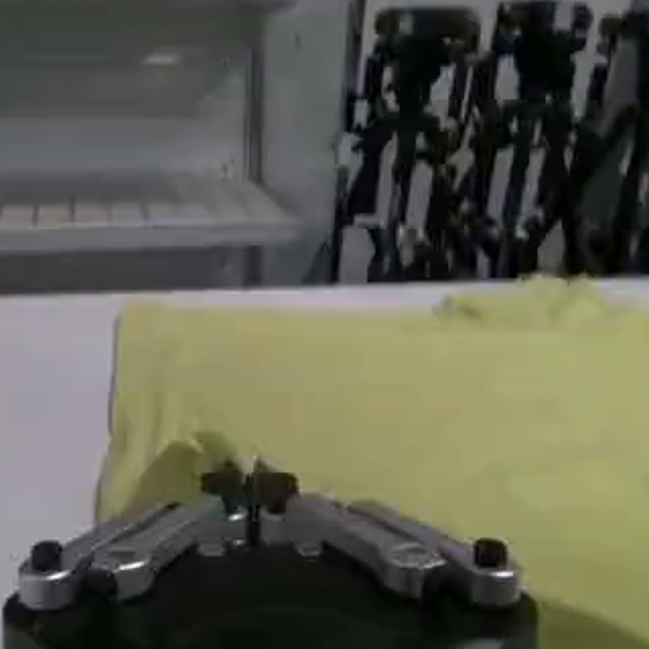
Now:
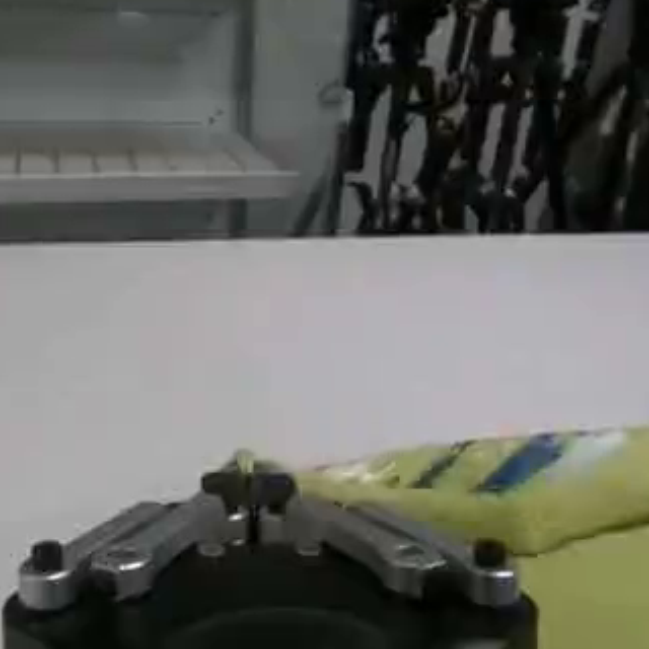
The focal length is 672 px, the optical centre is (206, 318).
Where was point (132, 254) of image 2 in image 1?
[127, 303]
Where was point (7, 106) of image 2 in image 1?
[30, 158]
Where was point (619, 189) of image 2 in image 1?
[633, 229]
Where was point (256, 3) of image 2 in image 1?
[266, 57]
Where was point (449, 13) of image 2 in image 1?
[450, 62]
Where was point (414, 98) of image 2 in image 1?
[421, 144]
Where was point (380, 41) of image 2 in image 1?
[386, 90]
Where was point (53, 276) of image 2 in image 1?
[51, 325]
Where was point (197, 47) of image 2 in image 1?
[211, 99]
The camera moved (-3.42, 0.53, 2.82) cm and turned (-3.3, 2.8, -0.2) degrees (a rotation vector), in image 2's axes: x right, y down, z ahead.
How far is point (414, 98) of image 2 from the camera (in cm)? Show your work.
Same point in image 1: (421, 144)
Lens distortion: small
With the camera's turn undone = (421, 144) rotated by (3.3, -2.8, 0.2) degrees = (389, 106)
Shift in x = 389 - 414 = -25 px
Pixels from centre = 389 - 206 = 183 px
Depth = (focal length × move right - pixels from centre × move ahead) / shift = (672 × (-3.42) - 183 × 2.82) / (-25) = (-2298.24 - 516.06) / (-25) = -2814.3 / (-25) = 112.6 cm
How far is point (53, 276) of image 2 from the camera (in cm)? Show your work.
Same point in image 1: (51, 325)
Lens distortion: small
With the camera's turn undone = (51, 325) rotated by (3.3, -2.8, 0.2) degrees = (16, 286)
Shift in x = 16 - 53 = -37 px
Pixels from centre = 16 - 206 = -190 px
Depth = (focal length × move right - pixels from centre × move ahead) / shift = (672 × (-3.42) - (-190) × 2.82) / (-37) = (-2298.24 - (-535.8)) / (-37) = -1762.44 / (-37) = 47.6 cm
